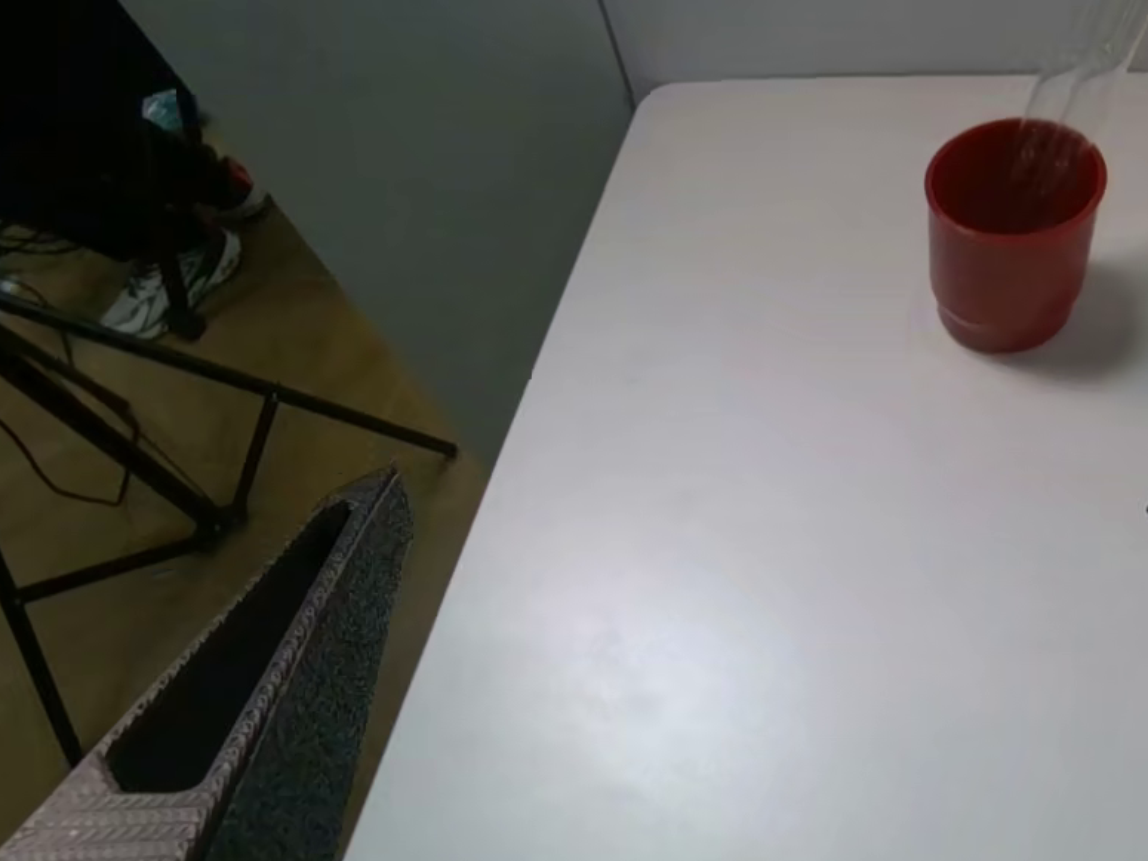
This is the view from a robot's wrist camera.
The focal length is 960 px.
What would you say the width of the dark red cup is? Write numbers in words.
eight centimetres

How long does the dark red cup measure from end to end? Write numbers in words.
eleven centimetres

Estimate depth: the dark red cup. Write numbers in words.
forty-six centimetres

